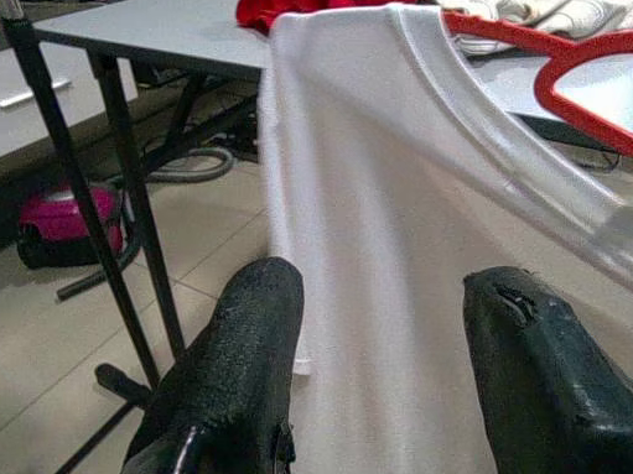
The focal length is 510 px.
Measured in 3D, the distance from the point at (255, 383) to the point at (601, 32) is 616 millimetres.
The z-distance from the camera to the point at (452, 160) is 235 millimetres.
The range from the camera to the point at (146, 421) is 63 millimetres.
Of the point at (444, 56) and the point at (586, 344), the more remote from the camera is the point at (444, 56).
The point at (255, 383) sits 65 millimetres from the camera.
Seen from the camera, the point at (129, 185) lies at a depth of 806 millimetres.
